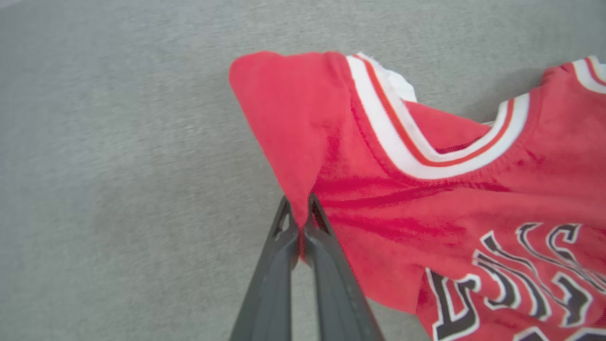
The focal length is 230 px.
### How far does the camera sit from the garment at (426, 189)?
139 mm

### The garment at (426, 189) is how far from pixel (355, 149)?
51 mm

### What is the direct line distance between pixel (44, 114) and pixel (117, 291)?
138 mm

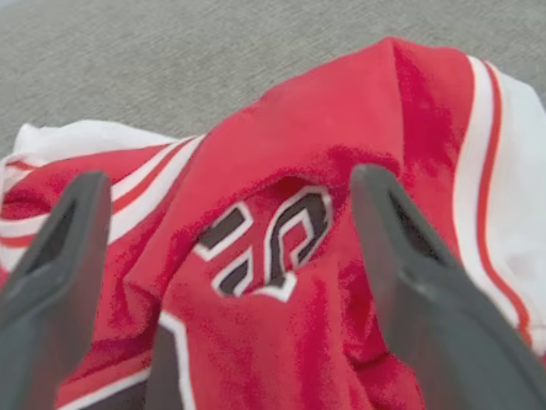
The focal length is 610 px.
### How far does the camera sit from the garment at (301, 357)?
152 mm

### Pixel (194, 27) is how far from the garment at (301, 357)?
212 mm

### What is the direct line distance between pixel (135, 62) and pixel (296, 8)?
93 mm

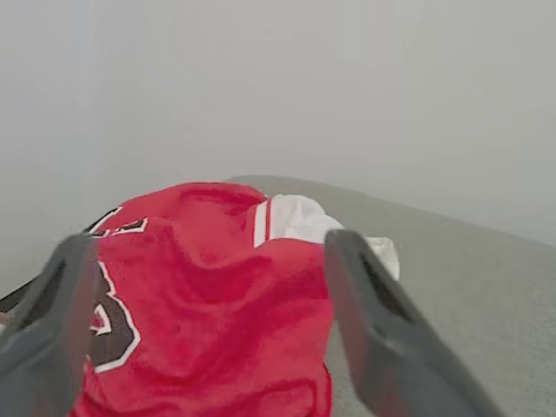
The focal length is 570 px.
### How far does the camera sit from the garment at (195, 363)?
265 mm

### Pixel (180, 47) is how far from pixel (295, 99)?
164 mm

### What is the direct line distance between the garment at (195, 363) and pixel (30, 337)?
195 mm

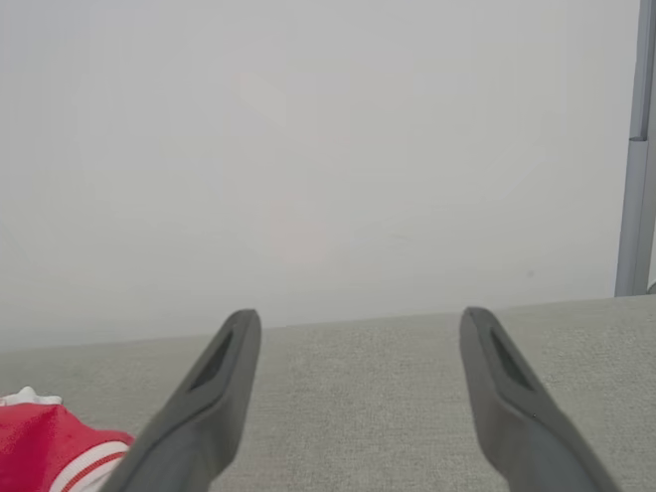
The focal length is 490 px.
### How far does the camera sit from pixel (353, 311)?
602 mm

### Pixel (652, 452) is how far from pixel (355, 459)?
162 mm

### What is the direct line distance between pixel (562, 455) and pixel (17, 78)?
624 mm

